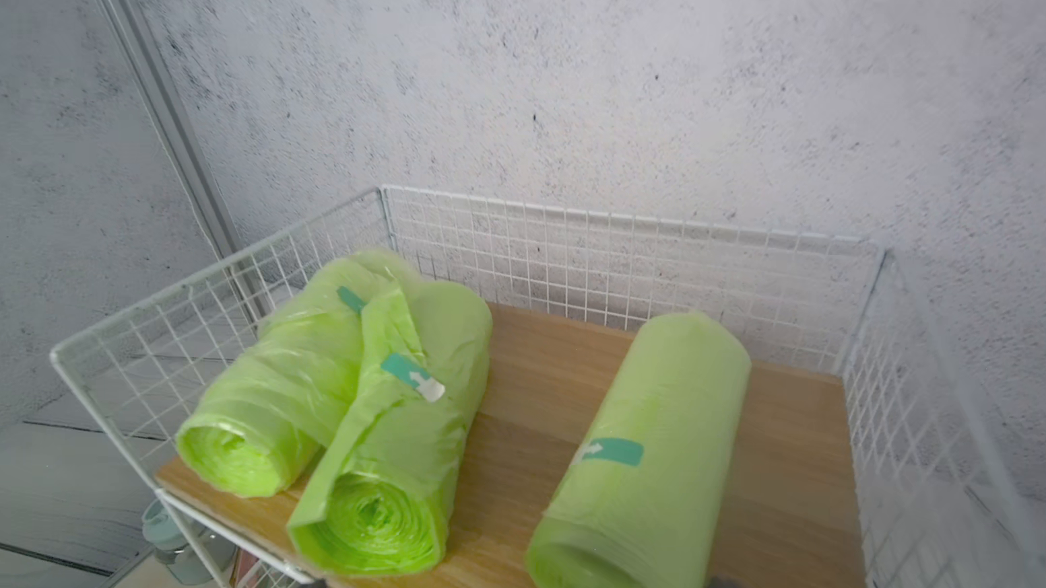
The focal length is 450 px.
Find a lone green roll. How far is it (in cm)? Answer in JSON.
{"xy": [643, 486], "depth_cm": 14.5}
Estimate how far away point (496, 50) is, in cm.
37.7
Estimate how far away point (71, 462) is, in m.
0.58
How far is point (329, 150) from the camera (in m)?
0.52
